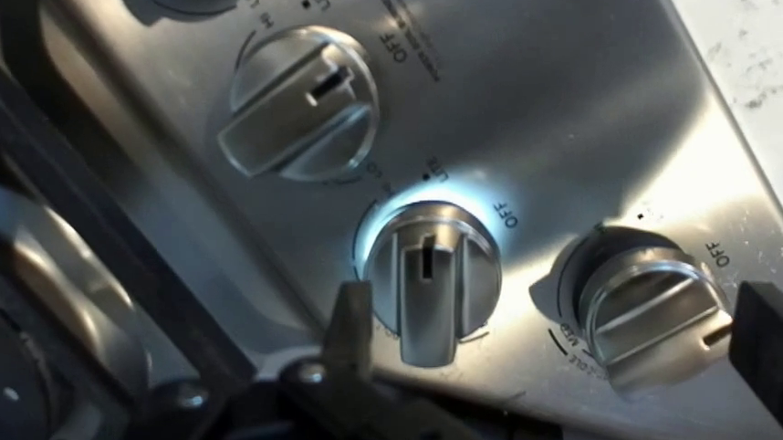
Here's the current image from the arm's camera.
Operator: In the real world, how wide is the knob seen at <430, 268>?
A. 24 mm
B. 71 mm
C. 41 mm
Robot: C.
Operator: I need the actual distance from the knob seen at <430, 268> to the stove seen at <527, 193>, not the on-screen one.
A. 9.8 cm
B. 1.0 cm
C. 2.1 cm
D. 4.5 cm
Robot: D.
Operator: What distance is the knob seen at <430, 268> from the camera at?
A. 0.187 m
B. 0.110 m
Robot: A.
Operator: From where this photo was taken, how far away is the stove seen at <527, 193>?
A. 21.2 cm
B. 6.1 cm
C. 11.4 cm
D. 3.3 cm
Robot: A.
